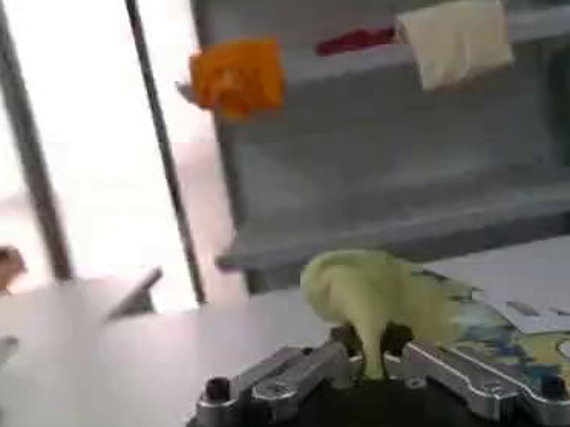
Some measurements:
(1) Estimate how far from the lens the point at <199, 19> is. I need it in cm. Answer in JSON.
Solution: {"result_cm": 138.0}
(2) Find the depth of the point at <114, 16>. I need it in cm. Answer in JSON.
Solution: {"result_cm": 158.2}
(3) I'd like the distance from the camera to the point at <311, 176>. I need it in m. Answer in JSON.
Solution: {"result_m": 1.407}
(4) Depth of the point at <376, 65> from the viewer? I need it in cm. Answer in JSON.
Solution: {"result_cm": 100.0}
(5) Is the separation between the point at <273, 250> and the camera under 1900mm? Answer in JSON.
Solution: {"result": true}
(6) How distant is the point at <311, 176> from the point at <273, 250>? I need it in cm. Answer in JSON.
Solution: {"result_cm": 41.0}
